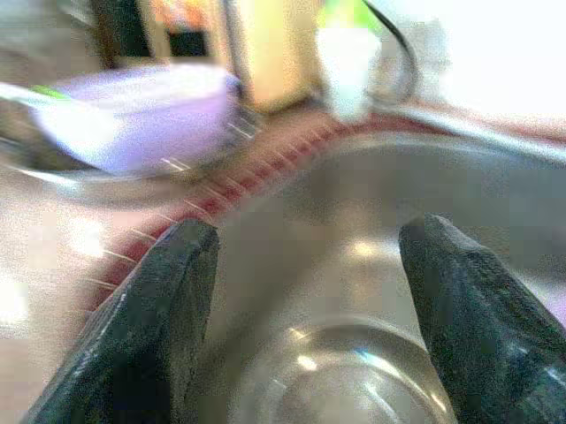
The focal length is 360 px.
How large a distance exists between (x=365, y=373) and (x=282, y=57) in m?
0.287

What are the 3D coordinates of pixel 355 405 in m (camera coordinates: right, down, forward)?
(0.052, 0.142, 0.252)

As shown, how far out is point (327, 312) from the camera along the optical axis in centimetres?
31.2

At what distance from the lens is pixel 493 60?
0.328 meters

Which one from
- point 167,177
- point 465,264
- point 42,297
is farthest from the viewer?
point 167,177

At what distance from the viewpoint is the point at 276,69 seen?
33.8 cm

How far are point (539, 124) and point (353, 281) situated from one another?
20.3cm

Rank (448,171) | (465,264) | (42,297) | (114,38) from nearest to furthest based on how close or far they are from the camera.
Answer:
(465,264)
(42,297)
(448,171)
(114,38)

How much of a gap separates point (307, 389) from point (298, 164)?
17.3 centimetres

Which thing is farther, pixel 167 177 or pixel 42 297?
pixel 167 177

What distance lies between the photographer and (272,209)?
277mm

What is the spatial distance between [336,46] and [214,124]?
0.439 feet

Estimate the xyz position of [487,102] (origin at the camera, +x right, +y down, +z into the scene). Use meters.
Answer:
(0.199, -0.102, 0.343)

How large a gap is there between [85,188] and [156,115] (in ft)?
0.211

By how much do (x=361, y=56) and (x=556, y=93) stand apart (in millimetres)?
176

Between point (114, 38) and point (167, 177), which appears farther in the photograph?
point (114, 38)

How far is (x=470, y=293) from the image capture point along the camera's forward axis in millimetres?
65

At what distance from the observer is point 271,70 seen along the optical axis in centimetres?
33.3

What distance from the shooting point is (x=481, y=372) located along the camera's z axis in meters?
0.062

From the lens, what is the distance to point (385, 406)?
0.250 metres

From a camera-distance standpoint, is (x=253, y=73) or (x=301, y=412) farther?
(x=253, y=73)

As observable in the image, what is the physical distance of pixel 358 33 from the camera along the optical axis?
300 millimetres

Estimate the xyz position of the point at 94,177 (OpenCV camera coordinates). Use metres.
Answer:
(-0.113, -0.017, 0.214)
